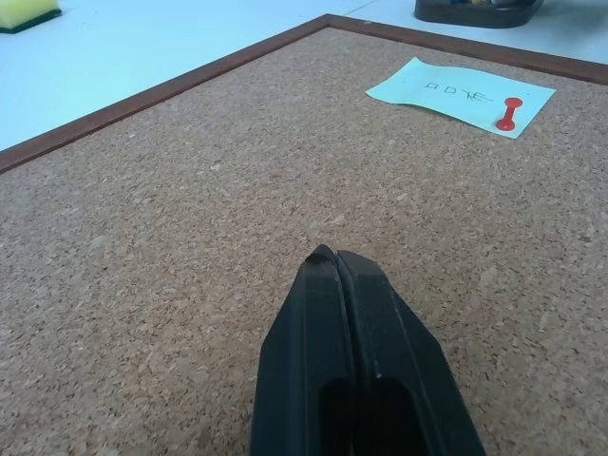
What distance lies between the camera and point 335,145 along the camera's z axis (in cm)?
16.1

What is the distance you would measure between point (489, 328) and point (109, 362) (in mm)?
102

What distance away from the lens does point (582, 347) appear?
0.091 m

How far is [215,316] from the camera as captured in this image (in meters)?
0.106

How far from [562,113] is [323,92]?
11.3cm

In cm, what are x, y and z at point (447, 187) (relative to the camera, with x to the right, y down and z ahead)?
(5.2, -1.5, 13.6)

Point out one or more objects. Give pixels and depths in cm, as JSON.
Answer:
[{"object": "red pushpin", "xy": [507, 113], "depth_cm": 15.8}]

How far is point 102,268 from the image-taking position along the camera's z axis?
0.124 metres

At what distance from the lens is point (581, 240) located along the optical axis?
11.3 centimetres

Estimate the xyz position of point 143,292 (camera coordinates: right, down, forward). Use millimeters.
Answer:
(-50, 20, 115)

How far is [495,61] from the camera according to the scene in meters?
0.208

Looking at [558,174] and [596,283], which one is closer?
[596,283]

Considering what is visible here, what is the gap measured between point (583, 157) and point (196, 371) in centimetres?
15.7

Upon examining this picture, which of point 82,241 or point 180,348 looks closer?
point 180,348

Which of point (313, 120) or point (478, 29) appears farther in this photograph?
point (478, 29)

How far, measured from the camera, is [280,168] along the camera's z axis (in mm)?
153

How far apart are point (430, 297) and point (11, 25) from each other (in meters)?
0.509

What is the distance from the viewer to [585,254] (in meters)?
0.110
